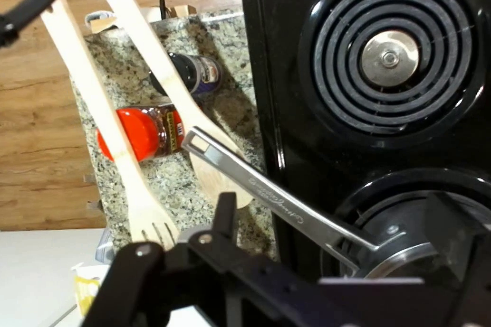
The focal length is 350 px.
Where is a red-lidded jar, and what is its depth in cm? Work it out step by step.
Pixel: (152, 124)
Edge pixels: (147, 106), (158, 157)
Span in pixels = sqrt((158 - 147)**2 + (157 - 106)**2) = 52 px
Actual span ~ 5.2 cm
Depth = focal length * actual span / span in pixels = 350 * 5.2 / 52 = 35.0 cm
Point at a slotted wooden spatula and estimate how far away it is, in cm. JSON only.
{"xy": [152, 226], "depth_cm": 34.7}
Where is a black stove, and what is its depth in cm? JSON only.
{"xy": [412, 89], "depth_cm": 34.7}
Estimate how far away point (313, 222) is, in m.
0.297
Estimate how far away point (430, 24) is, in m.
0.329
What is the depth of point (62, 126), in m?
1.556
